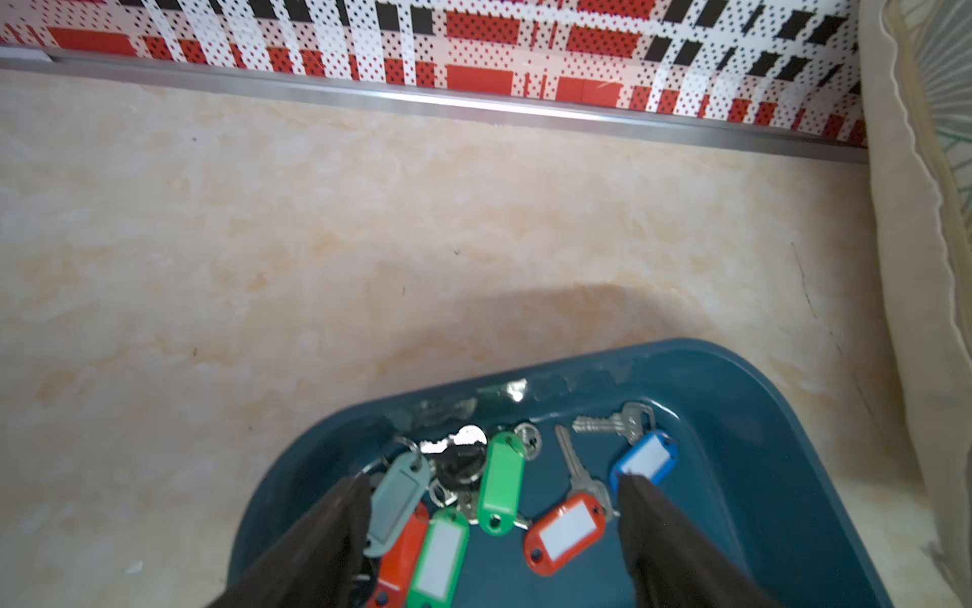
- How far ahead of your fingertips is the grey key located at (582, 482), counting only the way the gripper faces (meters)? A rough figure will do.
- Still 0.07 metres.
- What's the fingertip-to-target distance if the target is the blue tag located at (649, 461) (meters)? A rough figure will do.
- Around 0.15 metres, I'd say.
- Sideways adjustment for the grey key located at (582, 482) (meters)? A rough figure will do.
- I'd say 0.05 metres to the right.
